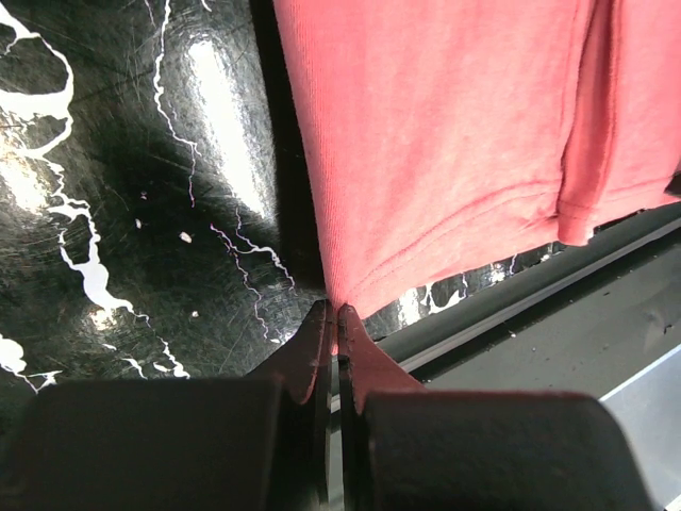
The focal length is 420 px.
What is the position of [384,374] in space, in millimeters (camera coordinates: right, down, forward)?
(9, 23, 83)

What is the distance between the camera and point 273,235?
6.01 inches

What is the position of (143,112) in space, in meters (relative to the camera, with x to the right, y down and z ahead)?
(-0.057, -0.042, 0.119)

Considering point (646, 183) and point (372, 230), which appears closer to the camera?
point (372, 230)

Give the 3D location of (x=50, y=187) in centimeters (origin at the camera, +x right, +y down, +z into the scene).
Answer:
(-8.2, -2.0, 11.6)

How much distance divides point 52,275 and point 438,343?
6.95 inches

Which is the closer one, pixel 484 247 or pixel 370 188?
pixel 370 188

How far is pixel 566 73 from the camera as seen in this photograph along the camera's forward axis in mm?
179

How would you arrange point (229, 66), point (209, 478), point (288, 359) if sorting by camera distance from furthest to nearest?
point (229, 66) > point (288, 359) > point (209, 478)

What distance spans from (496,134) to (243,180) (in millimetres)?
107

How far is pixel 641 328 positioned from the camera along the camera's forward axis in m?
0.319

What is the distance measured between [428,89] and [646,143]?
144mm

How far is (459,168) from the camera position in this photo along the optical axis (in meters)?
0.169

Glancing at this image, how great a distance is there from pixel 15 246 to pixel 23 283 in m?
0.012

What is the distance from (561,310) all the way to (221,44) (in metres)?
0.244

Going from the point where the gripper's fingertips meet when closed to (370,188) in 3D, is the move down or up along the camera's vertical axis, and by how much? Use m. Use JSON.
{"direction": "up", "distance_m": 0.045}

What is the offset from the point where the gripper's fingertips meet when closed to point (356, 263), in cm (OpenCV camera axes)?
(0.8, -1.8, 0.7)

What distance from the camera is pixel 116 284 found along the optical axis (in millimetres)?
134

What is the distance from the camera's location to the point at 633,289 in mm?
292

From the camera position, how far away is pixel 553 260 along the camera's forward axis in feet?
0.799

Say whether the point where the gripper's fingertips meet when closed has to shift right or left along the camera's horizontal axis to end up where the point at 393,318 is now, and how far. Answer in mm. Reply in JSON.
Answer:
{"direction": "right", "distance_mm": 26}

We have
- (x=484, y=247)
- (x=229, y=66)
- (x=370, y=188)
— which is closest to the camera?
(x=229, y=66)

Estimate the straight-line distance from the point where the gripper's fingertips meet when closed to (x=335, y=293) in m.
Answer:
0.008

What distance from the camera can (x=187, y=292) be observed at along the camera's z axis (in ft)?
0.480

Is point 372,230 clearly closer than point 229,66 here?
No

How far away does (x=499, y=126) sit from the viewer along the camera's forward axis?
172 millimetres

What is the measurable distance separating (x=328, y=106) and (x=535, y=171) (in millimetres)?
114
